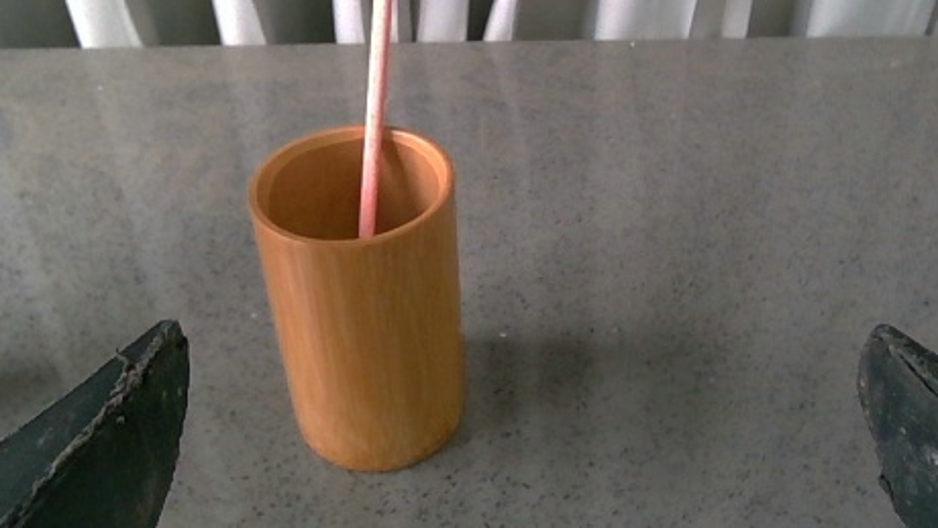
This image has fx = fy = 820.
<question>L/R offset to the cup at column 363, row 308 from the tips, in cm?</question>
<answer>It's 4.3 cm left.</answer>
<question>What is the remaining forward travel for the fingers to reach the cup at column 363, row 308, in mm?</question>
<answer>That'd be 158 mm.</answer>
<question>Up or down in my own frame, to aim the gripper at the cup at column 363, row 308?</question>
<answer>It's down in the gripper's frame.</answer>
